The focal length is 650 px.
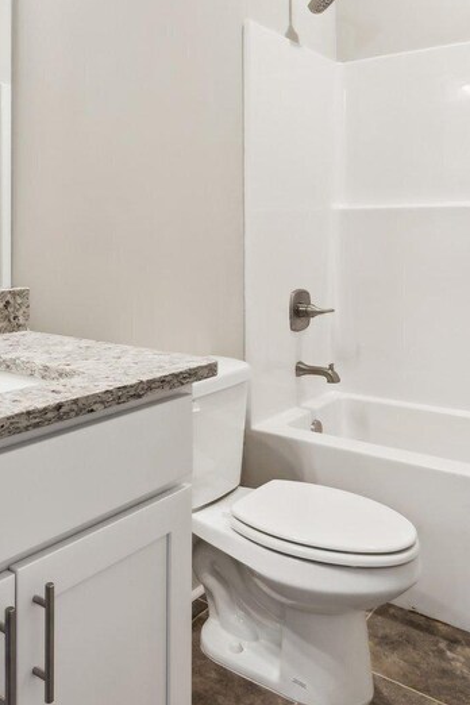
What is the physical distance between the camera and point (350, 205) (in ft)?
9.32

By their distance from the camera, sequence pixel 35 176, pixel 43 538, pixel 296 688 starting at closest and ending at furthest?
pixel 43 538, pixel 35 176, pixel 296 688

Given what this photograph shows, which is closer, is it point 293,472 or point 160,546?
point 160,546

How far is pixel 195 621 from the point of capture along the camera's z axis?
2086 mm

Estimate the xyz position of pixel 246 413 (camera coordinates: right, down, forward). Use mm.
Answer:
(32, 193, 2247)

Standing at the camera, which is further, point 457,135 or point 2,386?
point 457,135

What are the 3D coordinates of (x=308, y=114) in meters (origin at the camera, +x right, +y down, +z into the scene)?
(0.30, -0.96, 2.56)

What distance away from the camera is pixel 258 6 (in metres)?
2.20

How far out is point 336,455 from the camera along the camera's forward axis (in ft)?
7.16

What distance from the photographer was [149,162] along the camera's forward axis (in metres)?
1.81

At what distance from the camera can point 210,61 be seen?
1995 millimetres

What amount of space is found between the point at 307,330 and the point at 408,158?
0.83 meters

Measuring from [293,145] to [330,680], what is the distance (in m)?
1.73

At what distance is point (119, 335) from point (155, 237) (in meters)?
0.31

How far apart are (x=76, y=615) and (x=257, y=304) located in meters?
1.46

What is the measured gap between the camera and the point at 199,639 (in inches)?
78.8

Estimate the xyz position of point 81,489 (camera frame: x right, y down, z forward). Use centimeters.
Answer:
(-22, 19, 97)

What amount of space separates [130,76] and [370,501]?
132cm

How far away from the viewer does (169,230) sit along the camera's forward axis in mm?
1922

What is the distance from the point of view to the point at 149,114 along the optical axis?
179 centimetres

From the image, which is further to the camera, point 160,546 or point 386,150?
point 386,150

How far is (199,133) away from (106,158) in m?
0.43

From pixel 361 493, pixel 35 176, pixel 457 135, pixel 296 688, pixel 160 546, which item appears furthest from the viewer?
pixel 457 135
